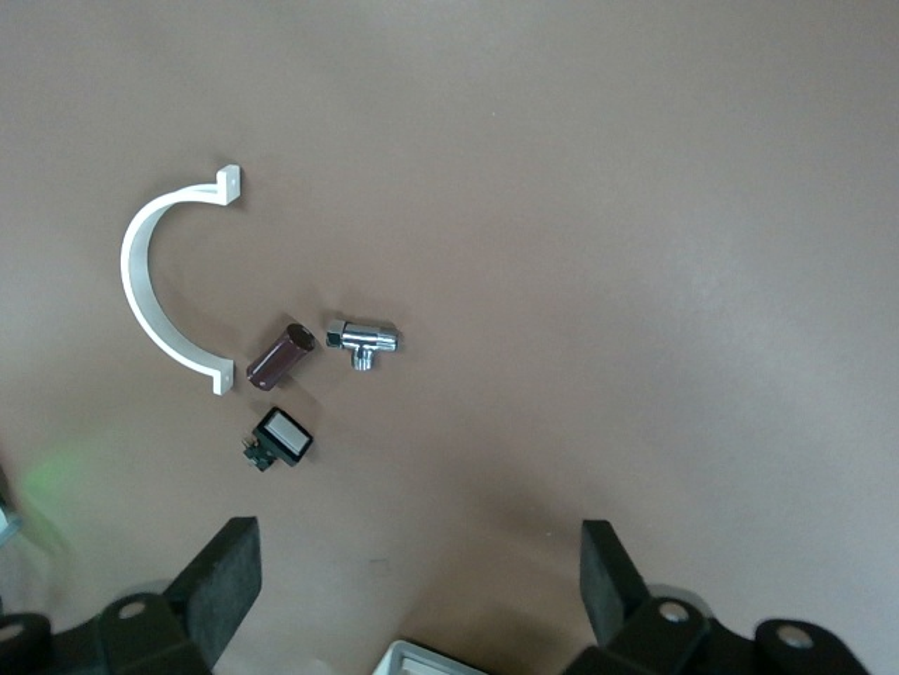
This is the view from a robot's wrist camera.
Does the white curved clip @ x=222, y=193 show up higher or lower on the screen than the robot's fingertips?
In the frame, the white curved clip @ x=222, y=193 appears higher than the robot's fingertips.
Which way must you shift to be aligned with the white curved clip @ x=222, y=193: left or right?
Going by the photo, left.
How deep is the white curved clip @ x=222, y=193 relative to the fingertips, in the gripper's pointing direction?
Estimated 26.4 centimetres.
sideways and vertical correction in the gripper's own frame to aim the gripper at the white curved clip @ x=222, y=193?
It's 16.7 centimetres to the left and 15.4 centimetres up in the gripper's frame.
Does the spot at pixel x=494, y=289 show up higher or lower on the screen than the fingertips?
In the frame, the spot at pixel x=494, y=289 appears higher than the fingertips.
